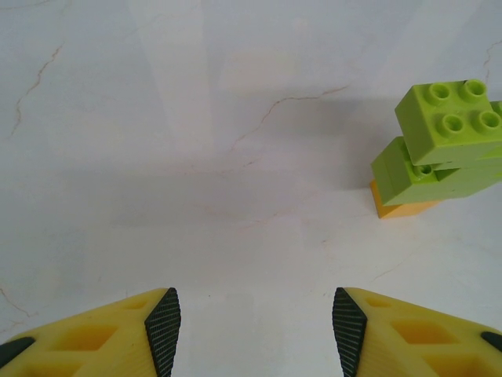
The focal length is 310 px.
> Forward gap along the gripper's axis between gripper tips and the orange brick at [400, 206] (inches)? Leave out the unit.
4.6
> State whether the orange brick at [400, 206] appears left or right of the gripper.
right
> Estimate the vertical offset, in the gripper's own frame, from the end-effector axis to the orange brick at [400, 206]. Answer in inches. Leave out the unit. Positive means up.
-1.2
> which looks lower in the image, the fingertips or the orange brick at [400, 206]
the fingertips
